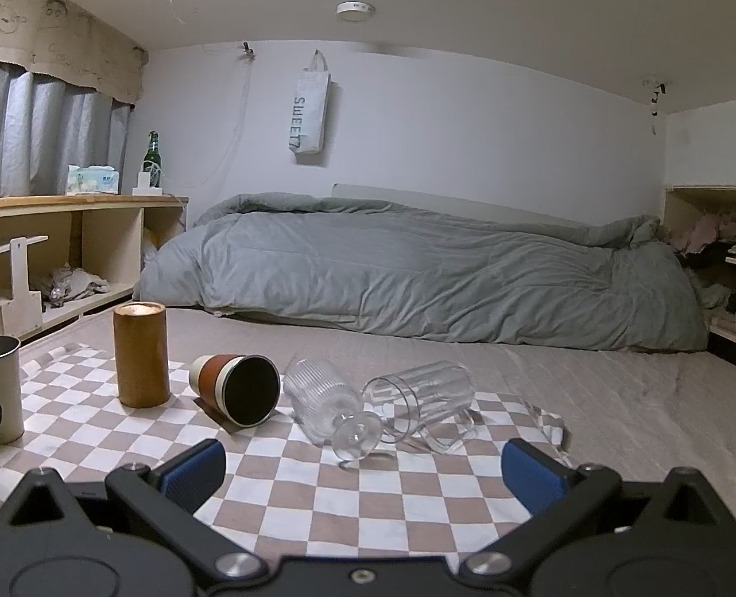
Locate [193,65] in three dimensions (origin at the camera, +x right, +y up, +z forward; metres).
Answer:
(-0.686, 0.946, 1.419)

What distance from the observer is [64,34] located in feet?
2.895

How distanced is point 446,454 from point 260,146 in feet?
4.505

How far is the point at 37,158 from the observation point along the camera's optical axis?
96.9 cm

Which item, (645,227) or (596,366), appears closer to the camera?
(596,366)

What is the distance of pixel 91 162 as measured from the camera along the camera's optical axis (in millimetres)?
1240

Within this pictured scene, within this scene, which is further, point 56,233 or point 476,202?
point 476,202

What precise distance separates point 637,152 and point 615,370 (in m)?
1.063

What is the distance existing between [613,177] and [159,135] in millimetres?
1824

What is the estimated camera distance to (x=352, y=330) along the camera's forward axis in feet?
3.856

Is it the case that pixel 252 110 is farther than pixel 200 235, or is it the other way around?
pixel 252 110

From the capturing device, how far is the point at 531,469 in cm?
10.8

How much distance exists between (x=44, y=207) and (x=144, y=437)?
0.668m

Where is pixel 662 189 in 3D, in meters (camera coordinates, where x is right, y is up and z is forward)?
(1.274, 0.505, 1.496)

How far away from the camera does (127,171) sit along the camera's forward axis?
1.494m

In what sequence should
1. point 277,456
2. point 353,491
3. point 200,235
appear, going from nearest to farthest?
point 353,491
point 277,456
point 200,235

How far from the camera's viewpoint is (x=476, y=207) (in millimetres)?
1522

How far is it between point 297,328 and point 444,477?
0.782m

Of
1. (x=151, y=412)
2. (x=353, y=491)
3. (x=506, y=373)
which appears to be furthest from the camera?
(x=506, y=373)

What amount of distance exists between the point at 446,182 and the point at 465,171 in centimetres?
8.2

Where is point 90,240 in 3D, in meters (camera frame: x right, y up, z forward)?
(-0.914, 0.212, 1.195)

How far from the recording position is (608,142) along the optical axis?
1.471m

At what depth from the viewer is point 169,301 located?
1.123 m
